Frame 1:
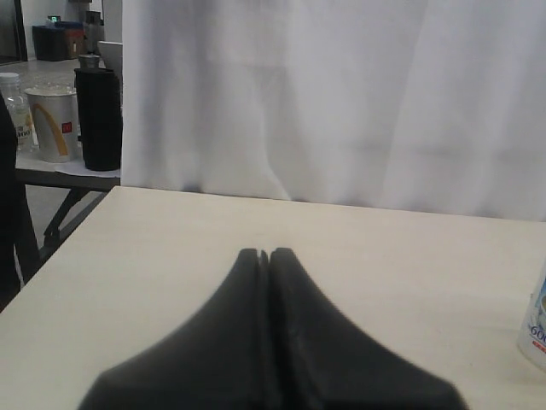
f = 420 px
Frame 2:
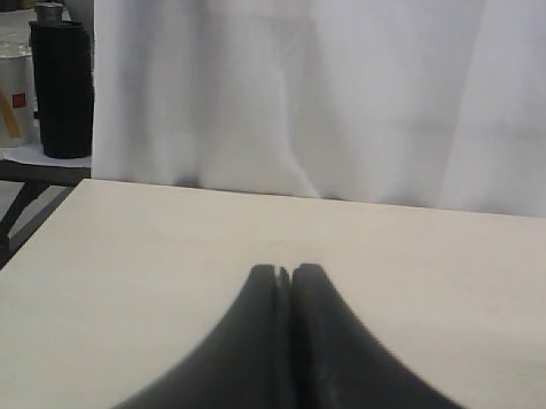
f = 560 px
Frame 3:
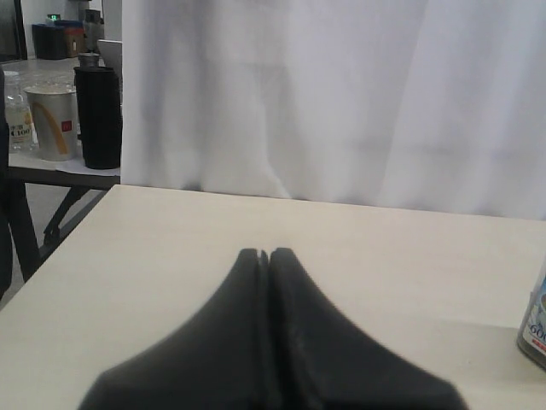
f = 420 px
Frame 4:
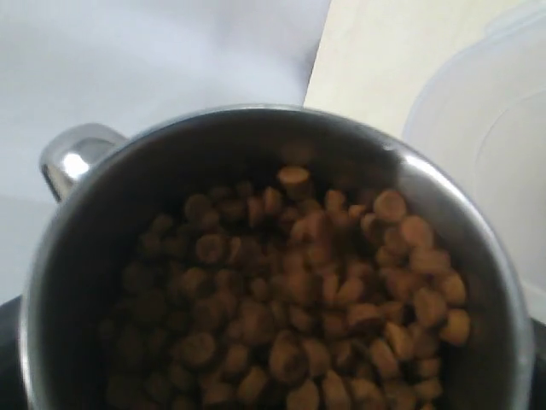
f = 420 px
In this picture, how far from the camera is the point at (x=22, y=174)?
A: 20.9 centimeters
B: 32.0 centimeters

B

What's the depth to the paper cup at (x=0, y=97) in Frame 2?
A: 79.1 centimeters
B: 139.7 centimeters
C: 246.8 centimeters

A

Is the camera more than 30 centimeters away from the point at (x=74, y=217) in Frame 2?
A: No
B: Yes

B

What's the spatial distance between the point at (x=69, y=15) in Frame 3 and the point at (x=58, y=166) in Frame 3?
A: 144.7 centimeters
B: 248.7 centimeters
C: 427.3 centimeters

C

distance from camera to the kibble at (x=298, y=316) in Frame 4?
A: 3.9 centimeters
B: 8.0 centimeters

B

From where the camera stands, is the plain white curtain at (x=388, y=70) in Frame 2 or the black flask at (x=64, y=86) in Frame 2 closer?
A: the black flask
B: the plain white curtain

B

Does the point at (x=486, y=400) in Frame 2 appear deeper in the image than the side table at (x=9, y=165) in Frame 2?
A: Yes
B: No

B

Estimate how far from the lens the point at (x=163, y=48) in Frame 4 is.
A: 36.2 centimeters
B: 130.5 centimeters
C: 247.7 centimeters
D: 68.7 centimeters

A

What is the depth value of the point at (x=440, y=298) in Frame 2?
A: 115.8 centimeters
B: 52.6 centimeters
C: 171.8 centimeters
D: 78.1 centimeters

B

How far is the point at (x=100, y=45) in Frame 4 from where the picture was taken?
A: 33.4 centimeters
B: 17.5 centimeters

A

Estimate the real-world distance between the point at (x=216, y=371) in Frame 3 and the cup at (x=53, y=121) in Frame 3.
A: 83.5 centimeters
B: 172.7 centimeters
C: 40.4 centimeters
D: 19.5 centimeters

A

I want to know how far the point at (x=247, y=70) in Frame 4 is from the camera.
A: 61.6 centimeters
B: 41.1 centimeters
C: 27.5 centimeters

B

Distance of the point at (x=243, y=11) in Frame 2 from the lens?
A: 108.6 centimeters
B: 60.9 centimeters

B

